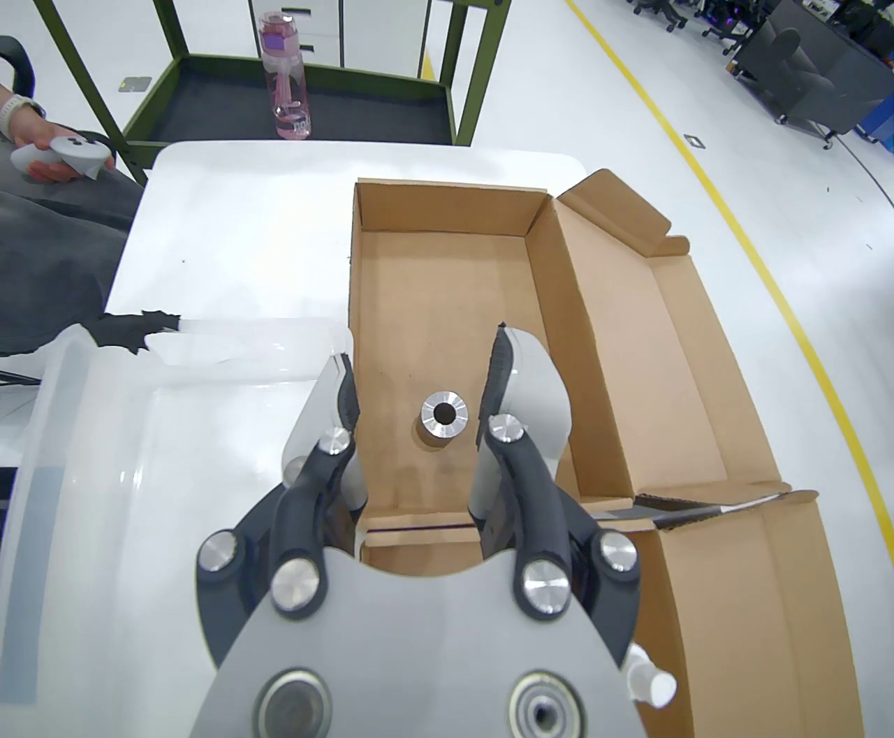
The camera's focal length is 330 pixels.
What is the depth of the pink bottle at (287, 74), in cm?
63.5
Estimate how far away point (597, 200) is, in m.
0.373
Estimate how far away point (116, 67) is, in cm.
136.3
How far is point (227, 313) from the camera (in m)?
0.336
